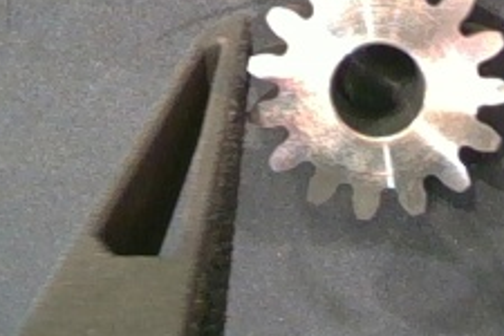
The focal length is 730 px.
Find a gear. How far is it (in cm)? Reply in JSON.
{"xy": [384, 90], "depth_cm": 13.1}
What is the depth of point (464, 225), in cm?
14.2
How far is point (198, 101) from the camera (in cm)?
10.7
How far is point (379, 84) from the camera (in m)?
0.131
